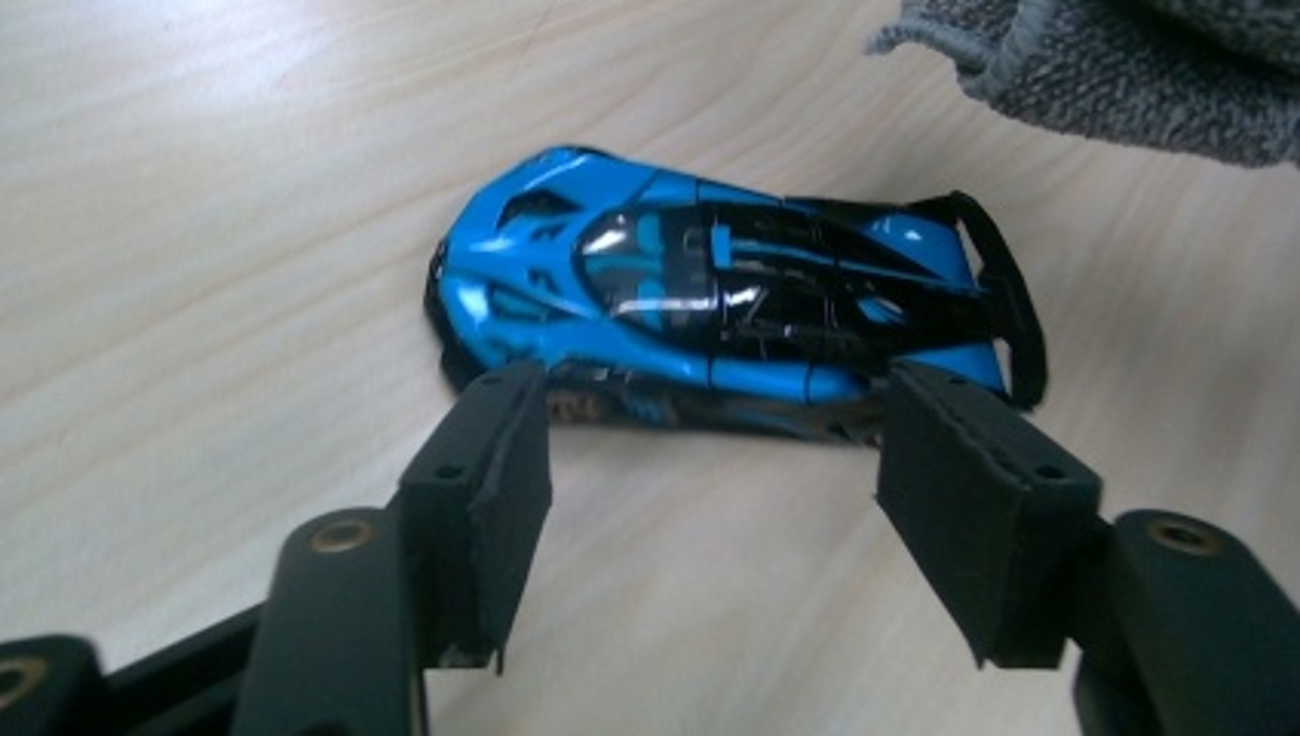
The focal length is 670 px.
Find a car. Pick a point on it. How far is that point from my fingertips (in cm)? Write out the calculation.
Where the fingertips would meet: at (710, 406), depth ≈ 11.2 cm
Car: at (715, 305), depth ≈ 14.9 cm
Forward = object depth - fingertip depth = 14.9 - 11.2 = 3.7 cm
Right of the fingertips ≈ 0.5 cm
Down from the fingertips ≈ -2.1 cm
Straight-line distance = √(forward² + right² + down²) = √(3.7² + 0.5² + (-2.1)²) = 4.3 cm
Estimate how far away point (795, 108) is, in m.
0.24
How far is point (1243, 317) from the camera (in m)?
0.26
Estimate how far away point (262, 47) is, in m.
0.18
